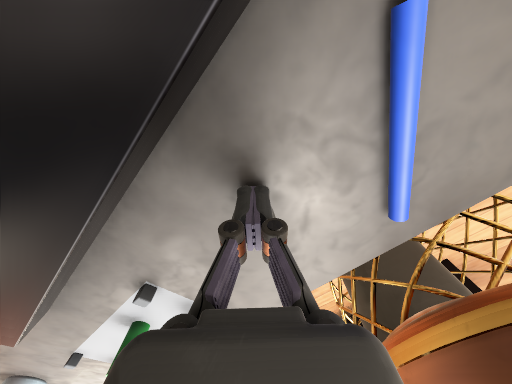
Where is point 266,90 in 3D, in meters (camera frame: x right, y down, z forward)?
(0.006, -0.062, 0.109)

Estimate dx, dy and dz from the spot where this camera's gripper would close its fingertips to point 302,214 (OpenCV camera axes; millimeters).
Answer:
(43, 8, 24)

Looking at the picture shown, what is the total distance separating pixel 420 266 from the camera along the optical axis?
26.8 centimetres

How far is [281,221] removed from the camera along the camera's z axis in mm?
103

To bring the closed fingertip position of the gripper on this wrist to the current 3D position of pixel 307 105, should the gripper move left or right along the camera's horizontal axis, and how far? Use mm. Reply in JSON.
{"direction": "right", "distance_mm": 34}

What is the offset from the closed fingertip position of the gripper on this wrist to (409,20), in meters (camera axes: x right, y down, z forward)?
(0.074, -0.093, -0.052)

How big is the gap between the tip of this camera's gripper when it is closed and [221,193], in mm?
31

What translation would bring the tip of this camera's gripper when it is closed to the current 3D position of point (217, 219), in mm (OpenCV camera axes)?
(-33, 12, 26)

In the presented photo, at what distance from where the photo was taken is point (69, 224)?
111 millimetres

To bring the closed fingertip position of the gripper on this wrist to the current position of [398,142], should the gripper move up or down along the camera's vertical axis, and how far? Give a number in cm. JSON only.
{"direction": "up", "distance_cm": 4.4}

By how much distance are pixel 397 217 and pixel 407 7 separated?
13.3 centimetres

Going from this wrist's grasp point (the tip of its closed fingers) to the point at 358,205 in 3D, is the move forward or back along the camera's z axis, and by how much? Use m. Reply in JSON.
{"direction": "forward", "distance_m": 0.020}

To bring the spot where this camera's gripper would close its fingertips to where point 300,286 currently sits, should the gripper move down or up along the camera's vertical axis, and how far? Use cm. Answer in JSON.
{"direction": "down", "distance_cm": 2.5}

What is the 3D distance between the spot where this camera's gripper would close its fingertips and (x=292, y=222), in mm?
48

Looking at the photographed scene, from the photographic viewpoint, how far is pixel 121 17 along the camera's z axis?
62 mm

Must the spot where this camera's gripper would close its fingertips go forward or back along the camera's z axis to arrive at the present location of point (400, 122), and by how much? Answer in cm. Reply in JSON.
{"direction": "back", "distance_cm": 2.7}

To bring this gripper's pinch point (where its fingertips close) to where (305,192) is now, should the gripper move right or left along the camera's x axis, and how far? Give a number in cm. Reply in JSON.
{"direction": "right", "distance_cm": 4.3}

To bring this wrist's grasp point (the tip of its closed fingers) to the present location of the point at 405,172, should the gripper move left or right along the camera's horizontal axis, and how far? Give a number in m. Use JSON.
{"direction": "right", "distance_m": 0.106}
